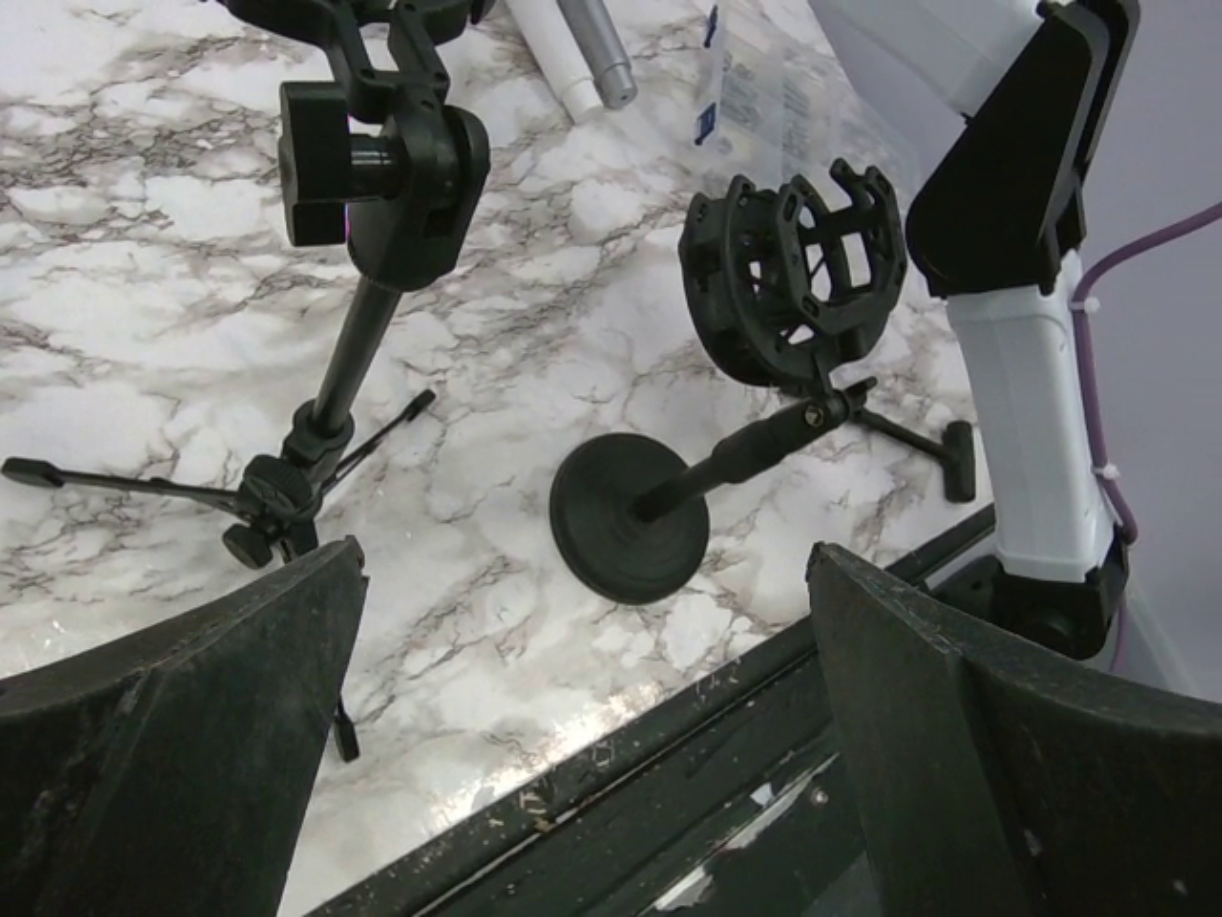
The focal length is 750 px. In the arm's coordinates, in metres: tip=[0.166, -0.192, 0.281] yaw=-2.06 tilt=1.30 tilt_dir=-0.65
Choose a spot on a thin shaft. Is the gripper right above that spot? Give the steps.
Thin shaft: pixel (375, 304)
Spot straight below the gripper: (340, 686)
Gap right in the image ≈ -0.043 m, ignoring height (the point only appears right of the landing spot because of the viewpoint)
Gap up in the image ≈ 0.062 m
Image right, in the arm's axes = (cos(yaw), sin(yaw)) = (cos(-2.06), sin(-2.06)) = (-0.470, -0.883)
Image up, in the arm's axes = (-sin(yaw), cos(yaw)) = (0.883, -0.470)
Move = gap right * image right + gap up * image up = -0.043 * (-0.470, -0.883) + 0.062 * (0.883, -0.470) = (0.075, 0.009) m
Target = tip + move = (0.166, -0.192) + (0.075, 0.009) = (0.241, -0.183) m
Length of the move = sqrt(0.075^2 + 0.009^2) = 0.076 m
Lined up (within 0.02 m)? 0.076 >= 0.02, so no
